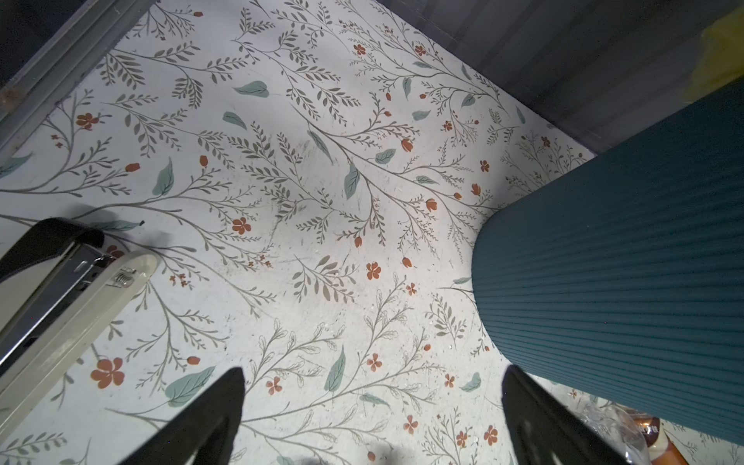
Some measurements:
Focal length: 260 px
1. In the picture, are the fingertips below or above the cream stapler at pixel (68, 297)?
The fingertips appear below the cream stapler at pixel (68, 297) in the picture.
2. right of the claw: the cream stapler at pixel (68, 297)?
no
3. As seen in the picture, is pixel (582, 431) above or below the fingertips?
Pixel (582, 431) appears below the fingertips in the picture.
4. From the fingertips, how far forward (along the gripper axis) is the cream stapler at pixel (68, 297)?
The cream stapler at pixel (68, 297): 7.0 cm.
